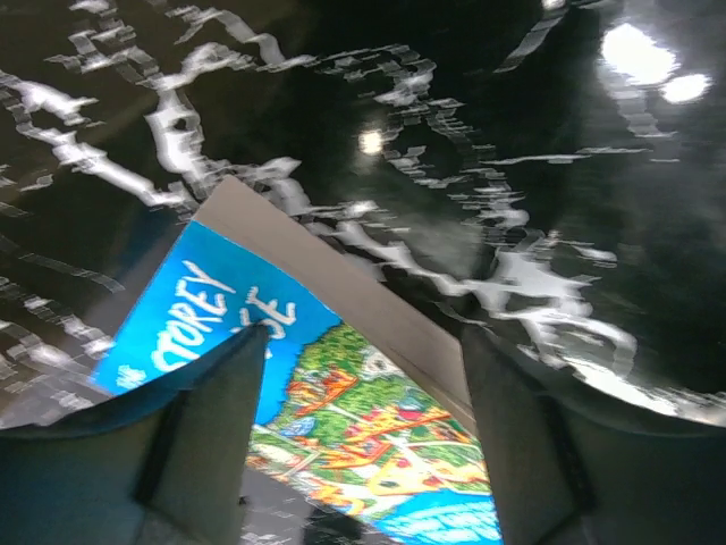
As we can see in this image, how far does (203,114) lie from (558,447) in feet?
0.39

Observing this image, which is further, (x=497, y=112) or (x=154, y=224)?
(x=154, y=224)

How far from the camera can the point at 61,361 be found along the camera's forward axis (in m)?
0.24

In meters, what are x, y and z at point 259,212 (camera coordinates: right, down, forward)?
(-0.034, -0.020, 0.138)

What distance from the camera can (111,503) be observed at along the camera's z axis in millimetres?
60

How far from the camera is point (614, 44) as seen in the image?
0.09 m

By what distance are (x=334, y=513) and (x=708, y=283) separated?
0.26m

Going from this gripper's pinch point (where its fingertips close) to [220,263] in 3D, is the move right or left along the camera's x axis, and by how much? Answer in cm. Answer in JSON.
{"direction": "left", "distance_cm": 4.1}

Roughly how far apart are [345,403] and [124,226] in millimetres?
103

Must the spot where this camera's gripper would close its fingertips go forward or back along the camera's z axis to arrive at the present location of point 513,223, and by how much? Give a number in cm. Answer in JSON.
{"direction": "back", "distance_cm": 2.1}

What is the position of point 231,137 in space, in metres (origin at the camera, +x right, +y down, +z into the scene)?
(-0.039, -0.040, 0.127)

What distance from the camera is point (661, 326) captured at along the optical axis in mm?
142

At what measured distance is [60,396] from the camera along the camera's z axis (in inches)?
10.40

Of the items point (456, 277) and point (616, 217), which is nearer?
point (616, 217)

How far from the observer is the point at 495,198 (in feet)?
0.41

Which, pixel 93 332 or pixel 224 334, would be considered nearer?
pixel 224 334

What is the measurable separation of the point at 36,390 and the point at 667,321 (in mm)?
325

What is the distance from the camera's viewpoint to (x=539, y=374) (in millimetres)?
98

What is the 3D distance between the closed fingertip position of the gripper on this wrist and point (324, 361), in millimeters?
16

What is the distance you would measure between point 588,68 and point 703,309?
0.09 meters

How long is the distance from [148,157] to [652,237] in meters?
0.15

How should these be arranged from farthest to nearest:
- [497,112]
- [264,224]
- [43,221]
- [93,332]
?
[93,332], [43,221], [264,224], [497,112]

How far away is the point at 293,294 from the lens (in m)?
0.14

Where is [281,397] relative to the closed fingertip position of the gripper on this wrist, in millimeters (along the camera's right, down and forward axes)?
(-31, 27, 21)

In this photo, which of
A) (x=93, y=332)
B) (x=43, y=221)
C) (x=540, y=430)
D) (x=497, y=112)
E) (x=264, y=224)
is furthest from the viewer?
(x=93, y=332)

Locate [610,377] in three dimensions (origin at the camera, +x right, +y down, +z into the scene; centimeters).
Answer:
(8.9, 3.7, 16.2)

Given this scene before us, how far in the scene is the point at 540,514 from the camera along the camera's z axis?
0.08m
